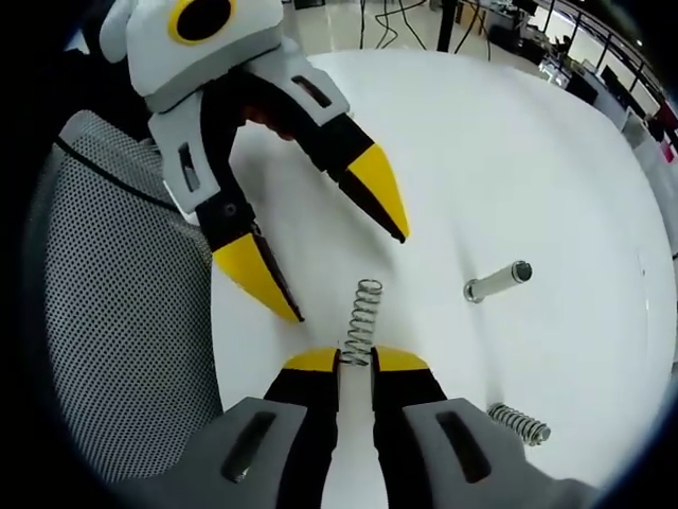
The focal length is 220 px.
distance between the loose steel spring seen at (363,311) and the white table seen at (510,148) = 229 millimeters
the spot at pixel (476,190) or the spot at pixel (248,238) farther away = the spot at pixel (476,190)
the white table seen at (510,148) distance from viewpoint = 179 millimeters
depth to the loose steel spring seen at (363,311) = 138 millimeters
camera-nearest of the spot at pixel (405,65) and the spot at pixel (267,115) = the spot at pixel (267,115)
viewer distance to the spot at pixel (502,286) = 96 millimeters
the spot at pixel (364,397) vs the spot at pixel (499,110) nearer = the spot at pixel (364,397)
